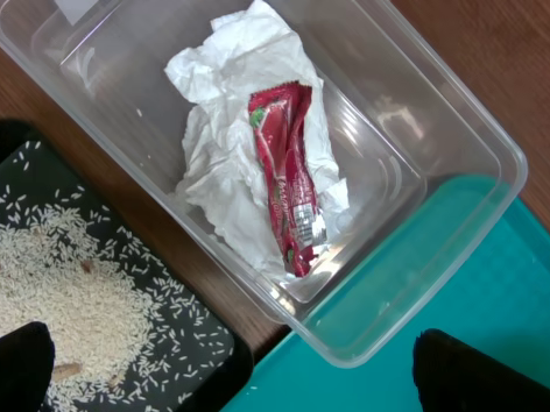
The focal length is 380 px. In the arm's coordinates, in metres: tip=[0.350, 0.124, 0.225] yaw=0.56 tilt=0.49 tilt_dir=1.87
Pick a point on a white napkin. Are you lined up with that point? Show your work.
White napkin: pixel (251, 58)
Going straight down, the gripper lands at: (198, 253)
Offset right in the image ≈ 0.035 m
Offset up in the image ≈ 0.152 m
Image right, in the arm's axes = (cos(yaw), sin(yaw)) = (cos(0.56), sin(0.56)) = (0.847, 0.531)
Image up, in the arm's axes = (-sin(yaw), cos(yaw)) = (-0.531, 0.847)
Move = offset right × image right + offset up × image up = 0.035 × (0.847, 0.531) + 0.152 × (-0.531, 0.847) = (-0.051, 0.147) m
New position = tip + move = (0.350, 0.124) + (-0.051, 0.147) = (0.299, 0.271) m
Length of the move = √((-0.051)² + 0.147²) = 0.156 m
Lined up (within 0.02 m)? 0.156 ≥ 0.02, so no
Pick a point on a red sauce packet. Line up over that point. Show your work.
Red sauce packet: pixel (279, 105)
Going straight down, the gripper lands at: (198, 253)
Offset right in the image ≈ 0.054 m
Offset up in the image ≈ 0.112 m
Image right, in the arm's axes = (cos(yaw), sin(yaw)) = (cos(0.56), sin(0.56)) = (0.847, 0.531)
Image up, in the arm's axes = (-sin(yaw), cos(yaw)) = (-0.531, 0.847)
Move = offset right × image right + offset up × image up = 0.054 × (0.847, 0.531) + 0.112 × (-0.531, 0.847) = (-0.014, 0.124) m
New position = tip + move = (0.350, 0.124) + (-0.014, 0.124) = (0.336, 0.248) m
Length of the move = √((-0.014)² + 0.124²) = 0.125 m
Lined up already (within 0.02 m)? 0.125 ≥ 0.02, so no
